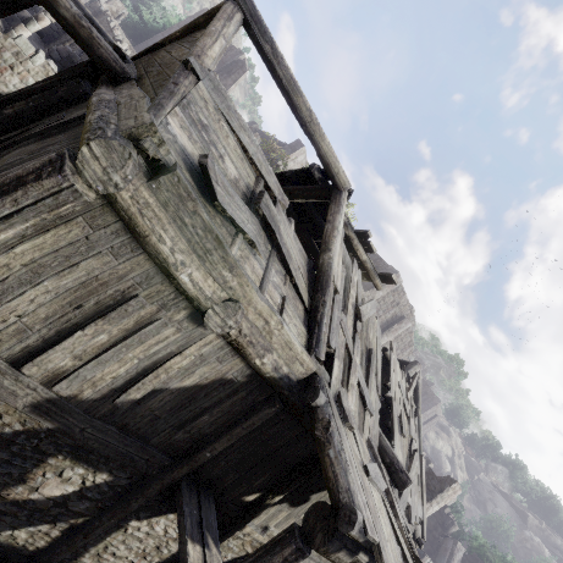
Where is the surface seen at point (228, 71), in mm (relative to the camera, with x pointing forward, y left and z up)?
(38588, 5222, 21230)

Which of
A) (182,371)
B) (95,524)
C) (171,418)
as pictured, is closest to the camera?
(182,371)

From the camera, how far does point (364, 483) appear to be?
6.40 metres

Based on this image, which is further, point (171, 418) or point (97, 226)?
point (171, 418)

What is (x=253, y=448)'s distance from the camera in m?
7.63

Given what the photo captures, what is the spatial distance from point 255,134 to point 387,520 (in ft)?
108

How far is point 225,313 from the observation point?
564 cm

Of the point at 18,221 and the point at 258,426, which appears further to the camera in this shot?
the point at 258,426

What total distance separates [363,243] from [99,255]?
29.8 ft

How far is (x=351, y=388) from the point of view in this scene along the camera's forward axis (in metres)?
8.24

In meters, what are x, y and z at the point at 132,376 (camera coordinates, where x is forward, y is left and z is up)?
(5.73, 2.07, -1.31)

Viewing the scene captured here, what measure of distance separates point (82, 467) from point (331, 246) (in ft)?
19.8

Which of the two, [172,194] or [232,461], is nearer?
[172,194]

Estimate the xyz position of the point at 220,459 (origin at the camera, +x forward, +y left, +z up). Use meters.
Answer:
(7.42, 1.09, -3.22)

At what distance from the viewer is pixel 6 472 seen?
5.75 meters

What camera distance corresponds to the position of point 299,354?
6.78 meters

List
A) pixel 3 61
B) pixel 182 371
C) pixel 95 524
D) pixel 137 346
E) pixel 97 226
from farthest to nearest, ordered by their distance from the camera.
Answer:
pixel 3 61, pixel 95 524, pixel 182 371, pixel 137 346, pixel 97 226

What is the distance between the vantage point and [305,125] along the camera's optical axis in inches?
358

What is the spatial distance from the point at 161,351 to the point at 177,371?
1.63ft

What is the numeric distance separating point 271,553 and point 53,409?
3486 mm

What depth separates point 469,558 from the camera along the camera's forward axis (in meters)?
32.8

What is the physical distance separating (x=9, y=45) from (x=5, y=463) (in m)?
17.0

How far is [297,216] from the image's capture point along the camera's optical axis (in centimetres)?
1298
